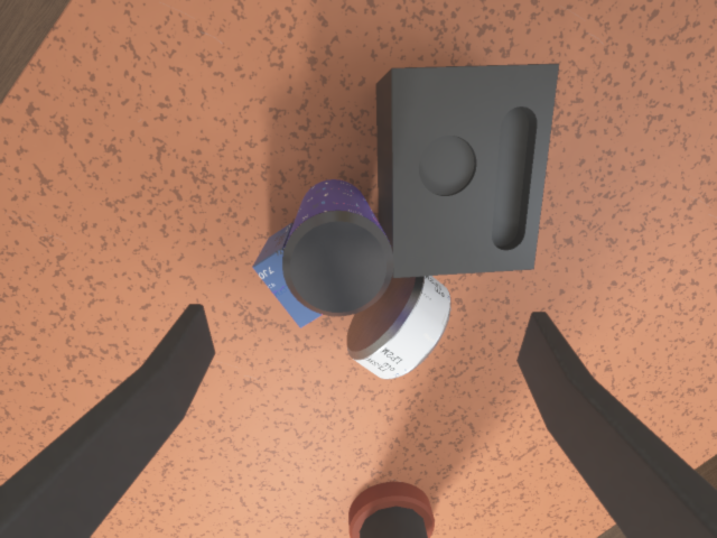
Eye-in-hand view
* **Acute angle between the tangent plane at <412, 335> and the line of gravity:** 77 degrees
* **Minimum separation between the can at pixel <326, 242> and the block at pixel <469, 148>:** 9mm
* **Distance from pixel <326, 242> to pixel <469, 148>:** 115mm
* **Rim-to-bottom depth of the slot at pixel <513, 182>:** 10mm
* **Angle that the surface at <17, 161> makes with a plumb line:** 90 degrees
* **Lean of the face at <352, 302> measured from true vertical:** 90 degrees
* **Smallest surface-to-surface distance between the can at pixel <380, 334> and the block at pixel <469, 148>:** 4mm
